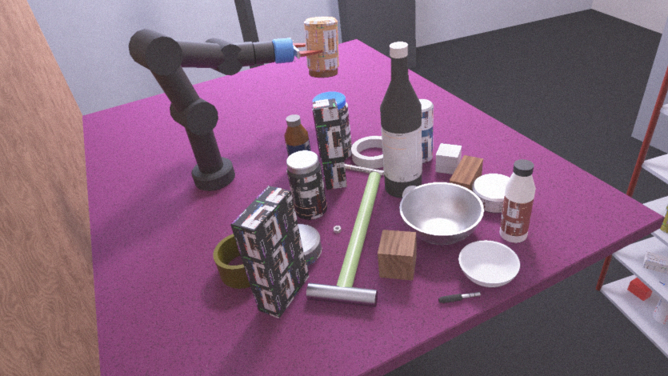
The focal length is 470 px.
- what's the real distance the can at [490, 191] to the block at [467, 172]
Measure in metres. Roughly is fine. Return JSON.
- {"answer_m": 0.07}
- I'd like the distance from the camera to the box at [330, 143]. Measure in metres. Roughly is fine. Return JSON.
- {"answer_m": 0.93}
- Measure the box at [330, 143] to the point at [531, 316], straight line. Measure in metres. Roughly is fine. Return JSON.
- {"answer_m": 1.26}
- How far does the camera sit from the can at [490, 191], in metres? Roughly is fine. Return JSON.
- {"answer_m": 0.87}
